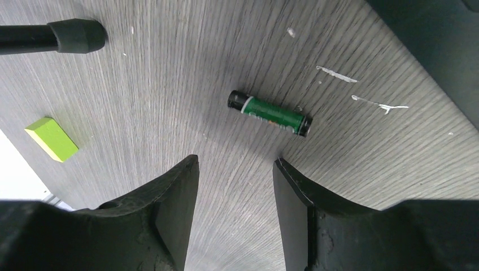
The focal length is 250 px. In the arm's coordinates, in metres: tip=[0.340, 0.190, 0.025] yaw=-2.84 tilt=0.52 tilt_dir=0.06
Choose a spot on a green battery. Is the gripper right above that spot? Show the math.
Green battery: pixel (295, 122)
Going straight down, the gripper lands at: (245, 150)
Error right in the picture ≈ 0.029 m
Error up in the picture ≈ 0.040 m
Picture right, in the arm's axes = (cos(yaw), sin(yaw)) = (cos(-2.84), sin(-2.84)) = (-0.955, -0.297)
Picture up, in the arm's axes = (-sin(yaw), cos(yaw)) = (0.297, -0.955)
Move = error right × picture right + error up × picture up = 0.029 × (-0.955, -0.297) + 0.040 × (0.297, -0.955) = (-0.016, -0.047) m
Target = tip + move = (0.340, 0.190) + (-0.016, -0.047) = (0.324, 0.143) m
Distance to move = √((-0.016)² + (-0.047)²) = 0.050 m
Lined up (within 0.02 m)? 0.050 ≥ 0.02, so no
